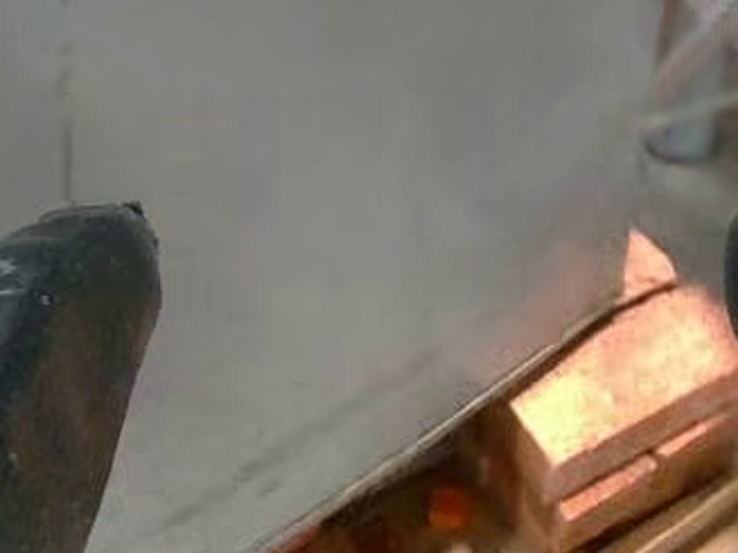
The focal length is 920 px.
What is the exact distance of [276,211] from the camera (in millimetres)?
431

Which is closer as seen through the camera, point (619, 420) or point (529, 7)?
point (529, 7)

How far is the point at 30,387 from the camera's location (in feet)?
0.226

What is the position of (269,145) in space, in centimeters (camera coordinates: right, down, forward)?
(-4.4, -5.9, 40.2)

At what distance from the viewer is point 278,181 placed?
1.378 feet

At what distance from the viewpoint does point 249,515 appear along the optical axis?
0.585m

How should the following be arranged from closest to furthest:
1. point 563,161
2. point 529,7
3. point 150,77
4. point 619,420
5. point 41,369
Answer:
point 41,369 < point 150,77 < point 529,7 < point 563,161 < point 619,420

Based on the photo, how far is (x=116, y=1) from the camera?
0.315 meters

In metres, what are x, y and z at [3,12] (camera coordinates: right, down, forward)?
(-0.121, -0.088, 0.296)

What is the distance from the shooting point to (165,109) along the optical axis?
35.7cm

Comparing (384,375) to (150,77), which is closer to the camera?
(150,77)

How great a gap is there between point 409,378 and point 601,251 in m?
0.193

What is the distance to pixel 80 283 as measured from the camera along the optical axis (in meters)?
0.080

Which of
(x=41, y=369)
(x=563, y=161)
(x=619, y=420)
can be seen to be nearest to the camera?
(x=41, y=369)

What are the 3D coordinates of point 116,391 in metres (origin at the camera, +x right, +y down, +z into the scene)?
(-0.025, 0.011, 0.092)

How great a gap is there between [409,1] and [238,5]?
0.295 ft

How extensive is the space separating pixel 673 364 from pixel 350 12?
48.5cm

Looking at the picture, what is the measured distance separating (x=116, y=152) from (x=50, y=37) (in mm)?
58

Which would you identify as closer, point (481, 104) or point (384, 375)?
point (481, 104)

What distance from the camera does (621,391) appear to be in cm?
74.2

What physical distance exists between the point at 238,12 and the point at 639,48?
0.975 feet

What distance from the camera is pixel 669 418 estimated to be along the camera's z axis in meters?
0.745

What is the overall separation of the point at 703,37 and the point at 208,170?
0.505 meters
